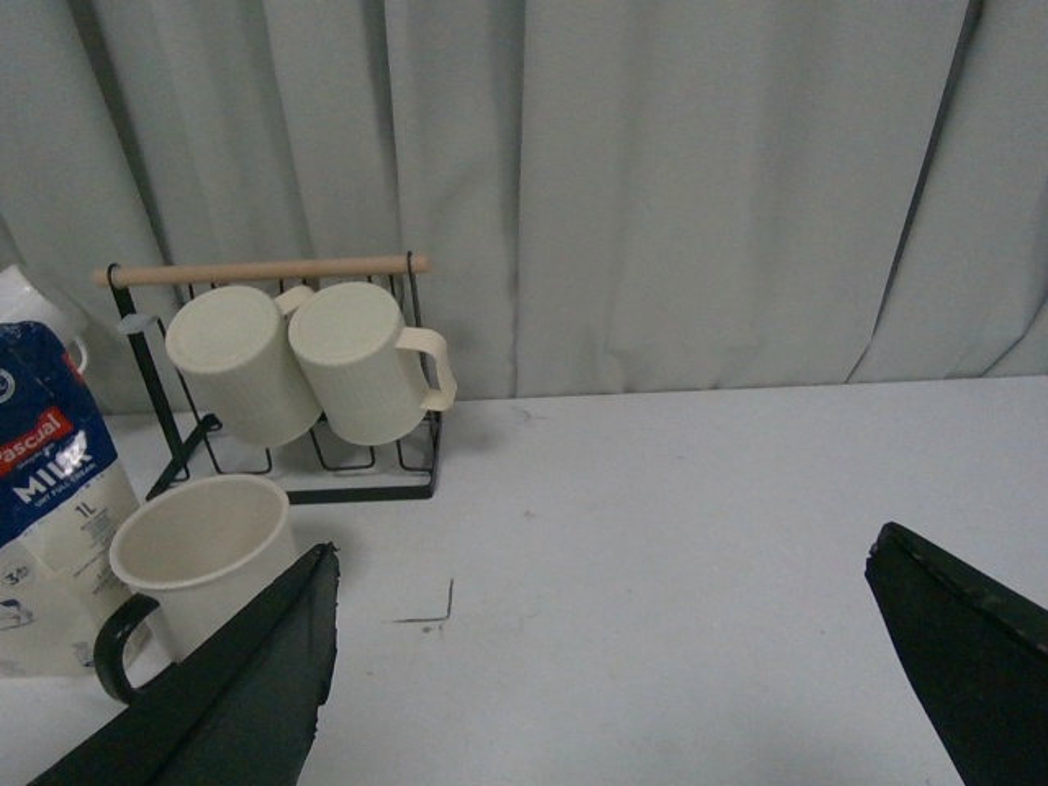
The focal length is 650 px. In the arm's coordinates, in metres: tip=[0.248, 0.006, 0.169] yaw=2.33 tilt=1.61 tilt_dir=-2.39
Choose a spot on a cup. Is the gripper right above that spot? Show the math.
Cup: pixel (194, 562)
Going straight down, the gripper lands: below the image
Offset right in the image ~ -0.220 m
Offset up in the image ~ 0.232 m
Image right, in the arm's axes = (cos(yaw), sin(yaw)) = (cos(2.33), sin(2.33)) = (-0.688, 0.725)
Image up, in the arm's axes = (-sin(yaw), cos(yaw)) = (-0.725, -0.688)
Move = offset right * image right + offset up * image up = -0.220 * (-0.688, 0.725) + 0.232 * (-0.725, -0.688) = (-0.017, -0.319) m
Target = tip + move = (0.248, 0.006) + (-0.017, -0.319) = (0.231, -0.313) m
Distance to move = sqrt((-0.017)**2 + (-0.319)**2) = 0.319 m
Lined up (within 0.02 m)? 0.319 >= 0.02, so no
